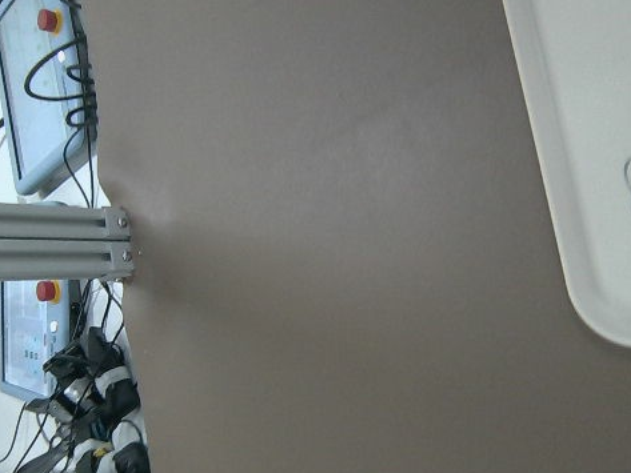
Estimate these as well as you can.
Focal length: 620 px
Report the depth value at point 342,129. Roughly is fine. Tell me briefly. Answer: Somewhere near 43 centimetres.
Report the depth value at point 252,271. Roughly is fine. Tell me briefly. Answer: Somewhere near 49 centimetres.
Report the depth value at point 444,257. Roughly is fine. Tell me briefly. Answer: Somewhere near 37 centimetres.
Report the depth value at point 622,393. Roughly is fine. Tell me briefly. Answer: Somewhere near 30 centimetres.
